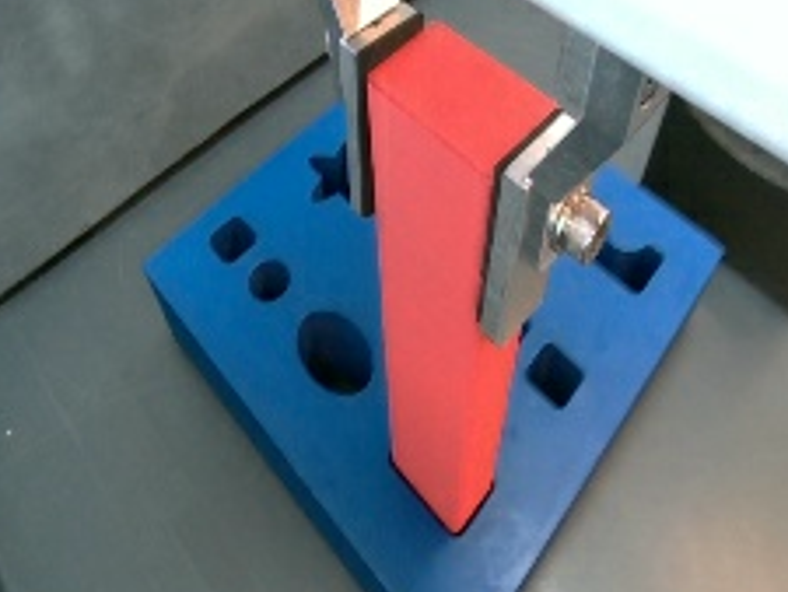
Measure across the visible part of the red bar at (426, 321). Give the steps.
Physical size ≈ 13.9 cm
Endpoints: (403, 473), (469, 47)
Size in the image = √((469 - 403)² + (473 - 47)²) = 431 px
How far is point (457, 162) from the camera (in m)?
0.125
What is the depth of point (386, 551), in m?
0.231
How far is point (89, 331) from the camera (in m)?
0.343
